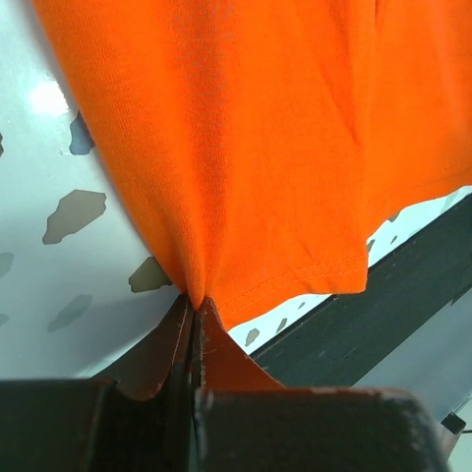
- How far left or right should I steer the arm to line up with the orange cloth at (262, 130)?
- I'd say 0.024 meters to the right.
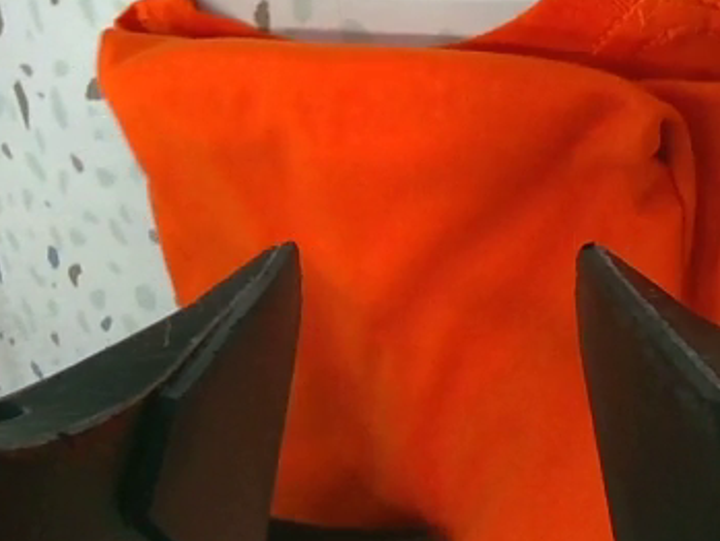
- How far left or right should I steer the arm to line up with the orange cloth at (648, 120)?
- I'd say 0.047 meters to the right.
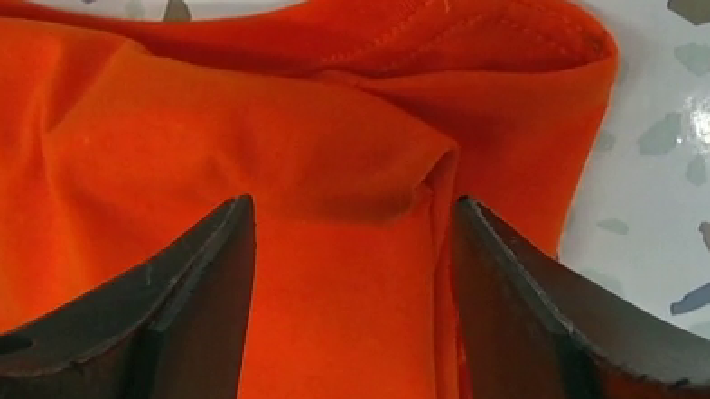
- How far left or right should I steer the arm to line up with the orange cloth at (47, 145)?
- I'd say 0.083 meters to the left.
